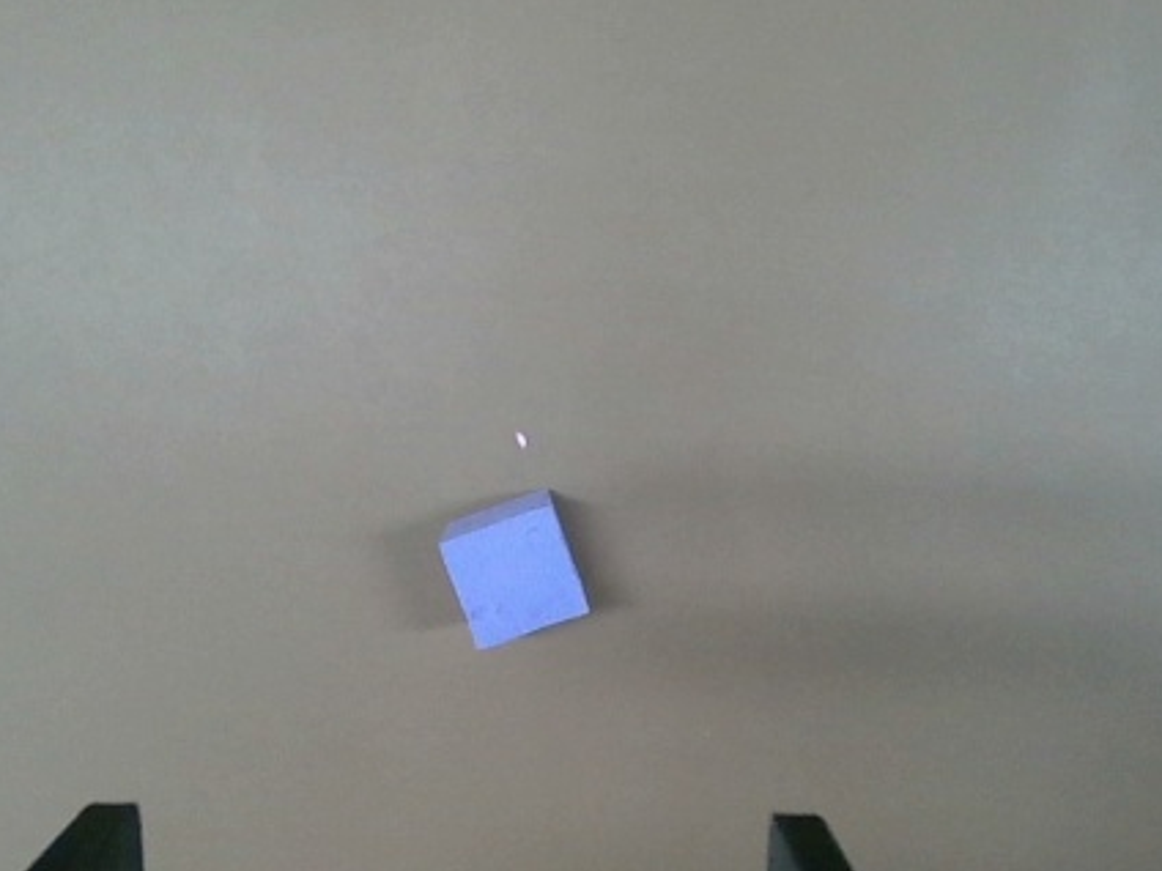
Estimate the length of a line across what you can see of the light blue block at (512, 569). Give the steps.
True size ≈ 6.1 cm
Endpoints: (457, 589), (568, 550)
Size in pixels = sqrt((568 - 457)^2 + (589 - 550)^2) = 118 px
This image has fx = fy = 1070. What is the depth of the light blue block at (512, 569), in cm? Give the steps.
Distance = focal length * true size / size in pixels = 1070 * 6.1 / 118 = 55.3 cm
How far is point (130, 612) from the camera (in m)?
0.609
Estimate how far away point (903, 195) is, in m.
0.581
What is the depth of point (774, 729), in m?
0.614
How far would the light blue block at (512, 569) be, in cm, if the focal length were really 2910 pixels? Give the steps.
Distance = focal length * true size / size in pixels = 2910 * 6.1 / 118 = 150.4 cm
